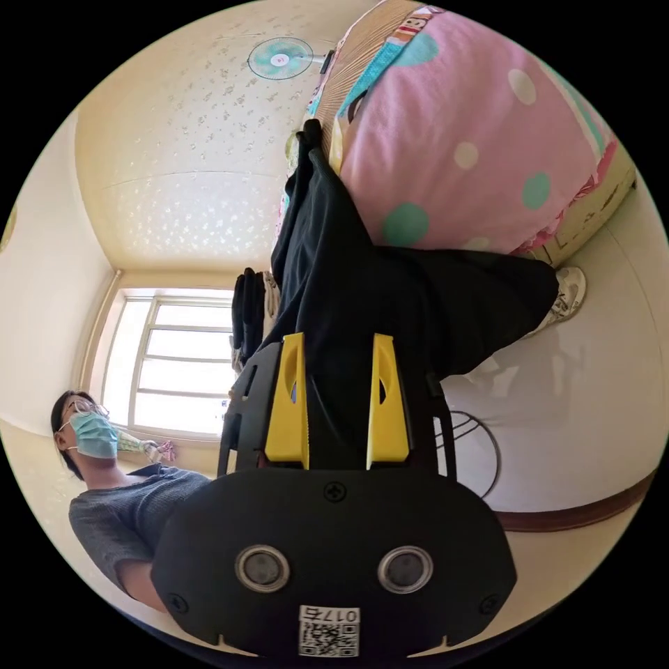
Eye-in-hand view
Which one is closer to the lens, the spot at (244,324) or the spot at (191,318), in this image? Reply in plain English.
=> Depth-wise, of the spot at (244,324) and the spot at (191,318), the nearer is the spot at (244,324).
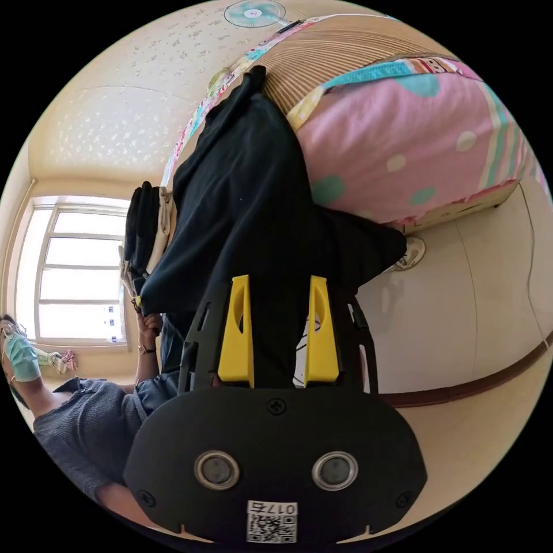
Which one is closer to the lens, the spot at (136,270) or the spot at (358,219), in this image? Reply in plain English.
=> Depth-wise, of the spot at (136,270) and the spot at (358,219), the nearer is the spot at (358,219).
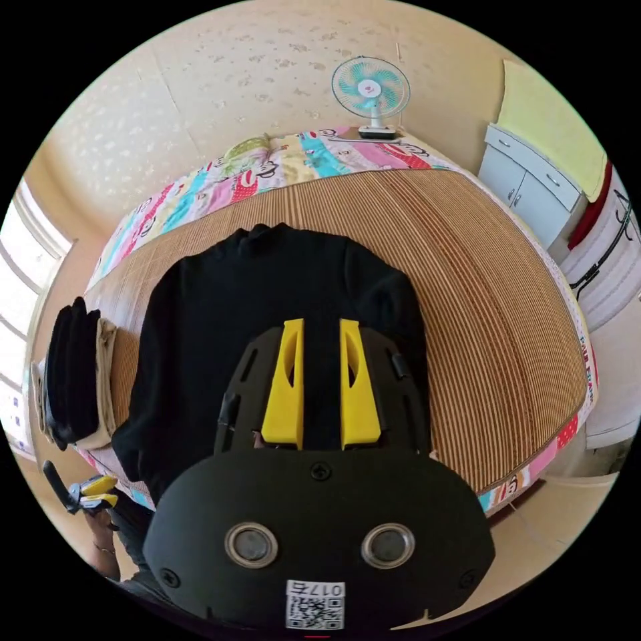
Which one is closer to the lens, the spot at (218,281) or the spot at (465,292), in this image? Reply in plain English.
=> Depth-wise, of the spot at (218,281) and the spot at (465,292), the nearer is the spot at (465,292).
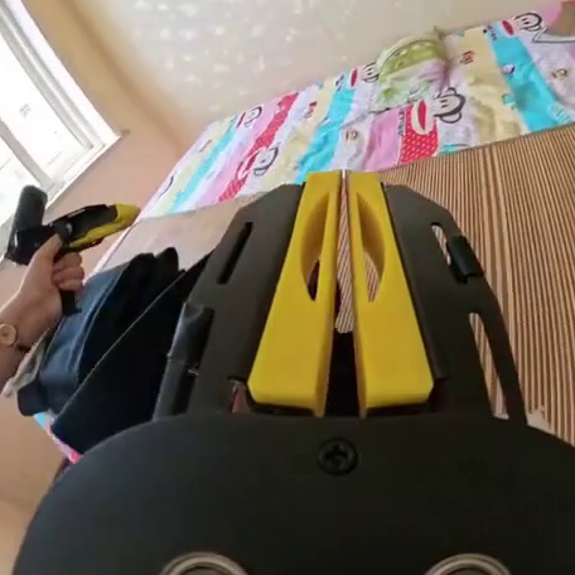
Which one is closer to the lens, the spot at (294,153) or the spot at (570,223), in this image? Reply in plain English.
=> Depth-wise, of the spot at (294,153) and the spot at (570,223), the nearer is the spot at (570,223).
